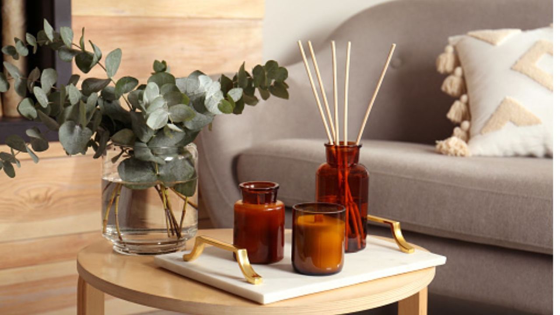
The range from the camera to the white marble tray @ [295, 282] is 1.72 m.
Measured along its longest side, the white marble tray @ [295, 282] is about 0.42 m.
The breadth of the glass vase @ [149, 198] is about 0.15 m.
